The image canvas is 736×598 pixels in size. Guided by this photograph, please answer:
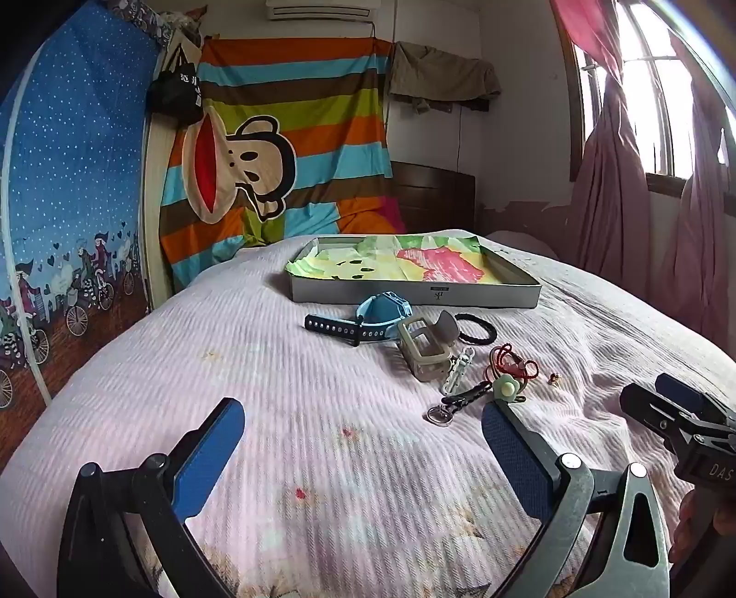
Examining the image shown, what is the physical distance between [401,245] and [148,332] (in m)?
0.470

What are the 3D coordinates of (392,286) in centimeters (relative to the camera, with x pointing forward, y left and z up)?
(33.2, -3.4, 4.0)

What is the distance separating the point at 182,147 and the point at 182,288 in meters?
0.761

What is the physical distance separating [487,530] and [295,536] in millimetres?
94

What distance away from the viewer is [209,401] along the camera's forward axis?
0.479ft

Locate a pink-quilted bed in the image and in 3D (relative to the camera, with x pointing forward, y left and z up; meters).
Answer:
[322, 414], at (0.170, 0.026, -0.059)

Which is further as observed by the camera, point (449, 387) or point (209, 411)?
point (449, 387)

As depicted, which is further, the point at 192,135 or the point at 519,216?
the point at 519,216

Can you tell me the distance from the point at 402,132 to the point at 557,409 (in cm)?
192.0

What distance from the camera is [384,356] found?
261 millimetres

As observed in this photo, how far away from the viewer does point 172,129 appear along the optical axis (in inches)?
37.57

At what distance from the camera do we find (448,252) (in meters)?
0.537

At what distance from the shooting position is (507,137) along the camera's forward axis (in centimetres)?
136.4

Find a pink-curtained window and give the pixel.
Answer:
(653, 115)

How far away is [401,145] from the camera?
160.9 centimetres

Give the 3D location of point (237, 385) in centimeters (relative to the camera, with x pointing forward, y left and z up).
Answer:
(17.1, 8.3, -4.3)

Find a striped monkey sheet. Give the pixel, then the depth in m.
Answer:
(295, 152), 1.389 m

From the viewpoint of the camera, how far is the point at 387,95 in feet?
4.745

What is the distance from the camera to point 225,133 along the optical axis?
116.3cm
